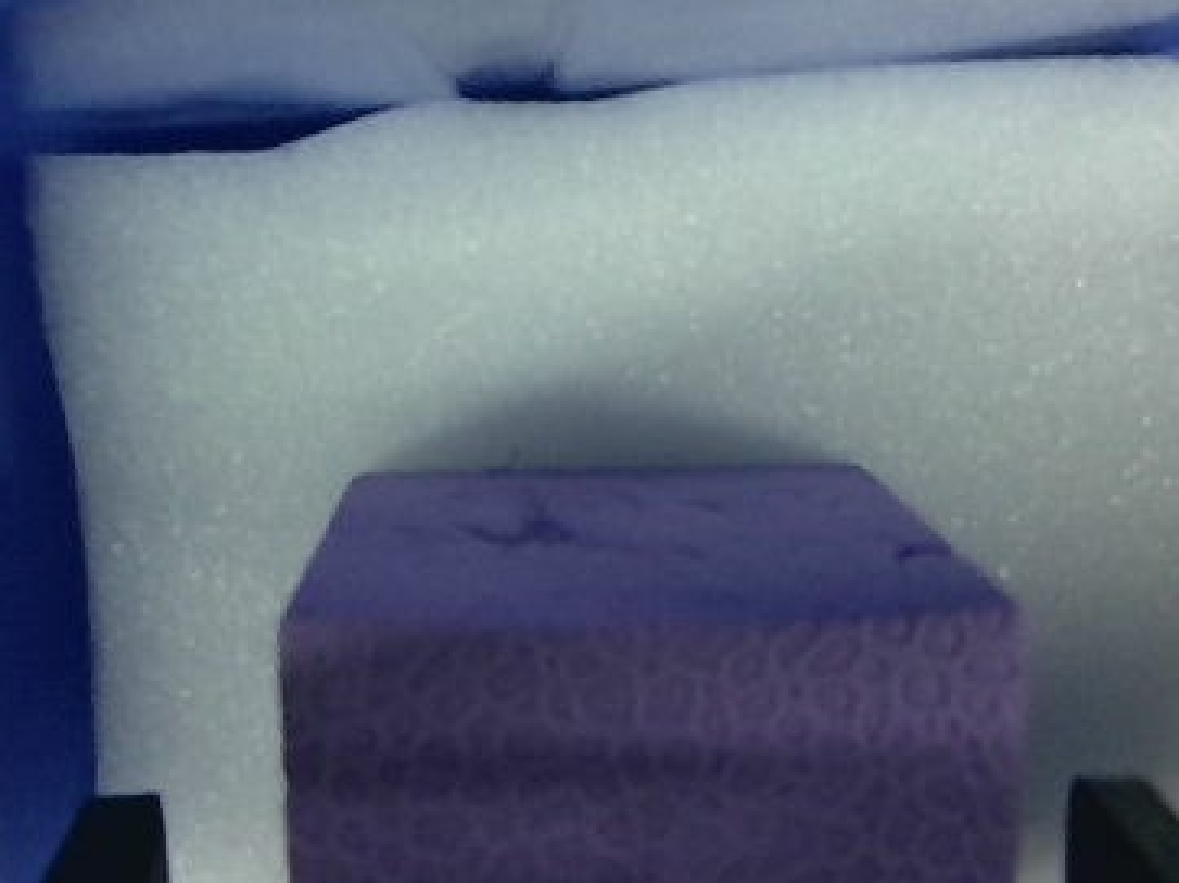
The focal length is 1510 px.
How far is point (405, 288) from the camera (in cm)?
18.3
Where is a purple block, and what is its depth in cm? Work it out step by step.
Location: (653, 744)
Endpoints: (288, 767), (1017, 767)
Size in the image = 1017 − 288 = 729 px
Physical size ≈ 6.1 cm
Depth = focal length × physical size / size in the image = 1510 × 6.1 / 729 = 12.6 cm
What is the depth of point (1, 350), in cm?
17.7
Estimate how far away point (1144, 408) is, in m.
0.180
